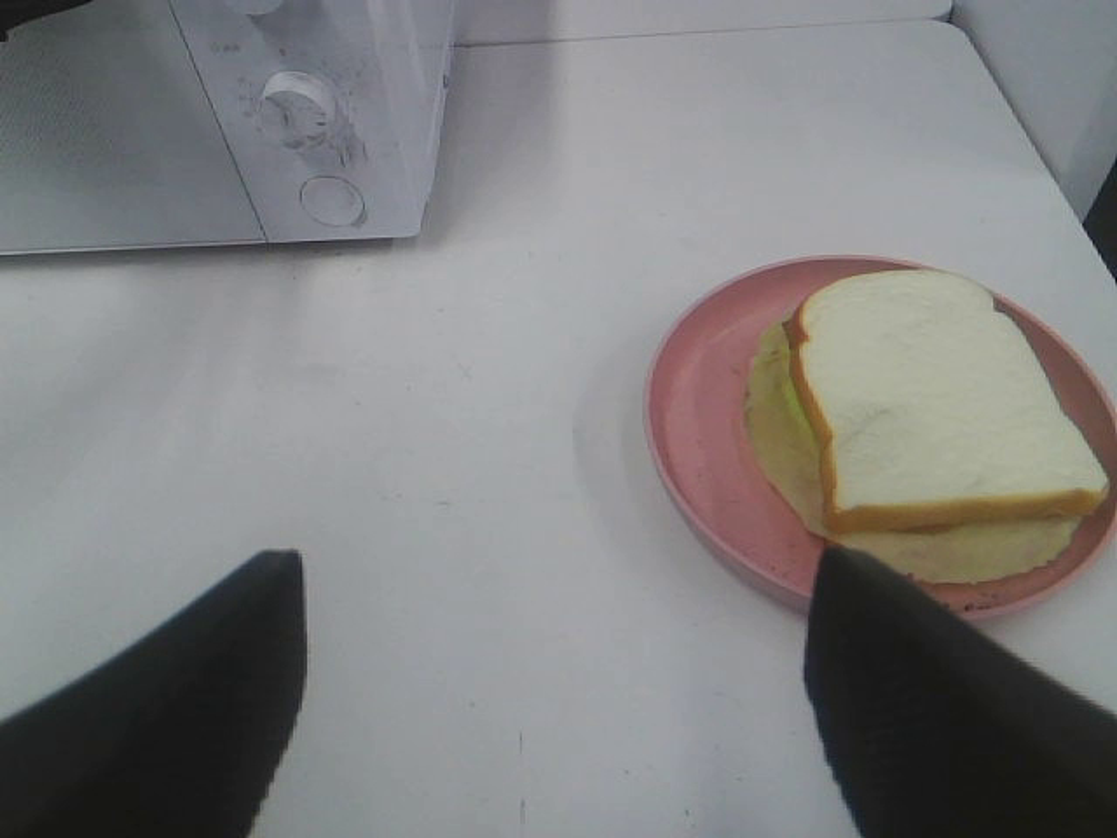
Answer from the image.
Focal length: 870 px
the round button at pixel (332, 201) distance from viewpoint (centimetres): 49.9
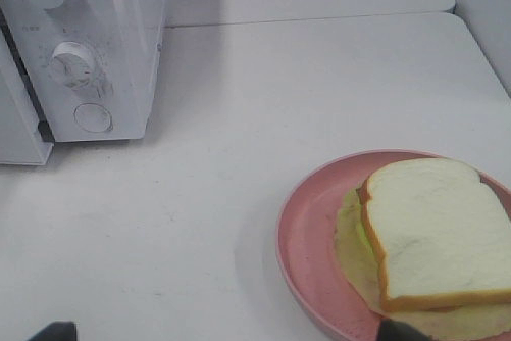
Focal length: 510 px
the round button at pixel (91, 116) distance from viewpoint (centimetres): 49.7
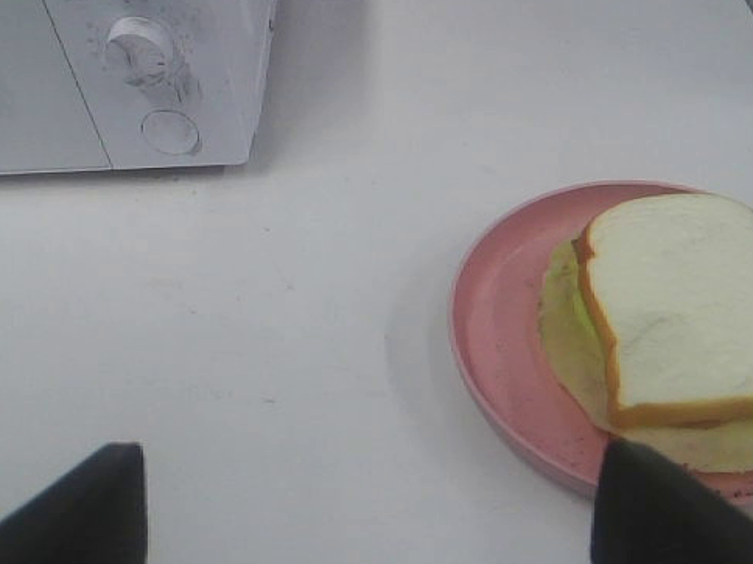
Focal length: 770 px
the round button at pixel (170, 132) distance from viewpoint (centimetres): 49.9
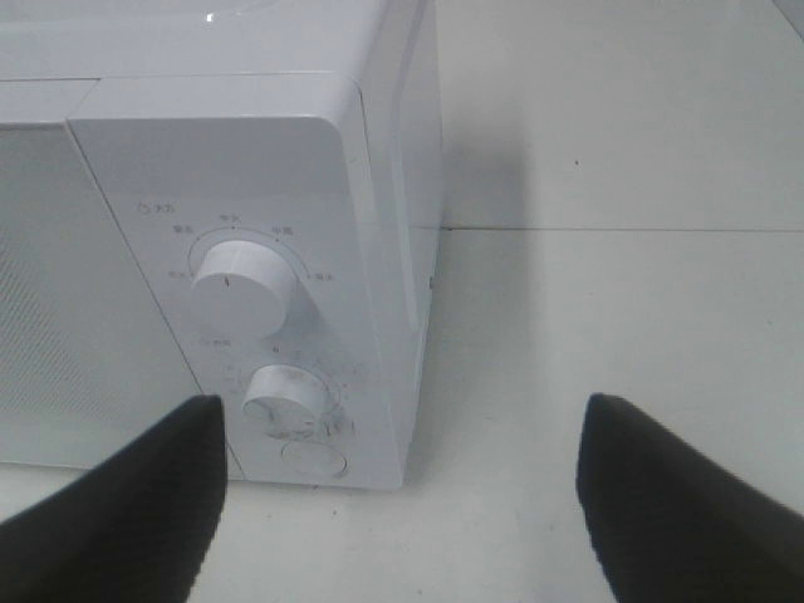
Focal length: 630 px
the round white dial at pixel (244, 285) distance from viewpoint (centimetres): 23.0
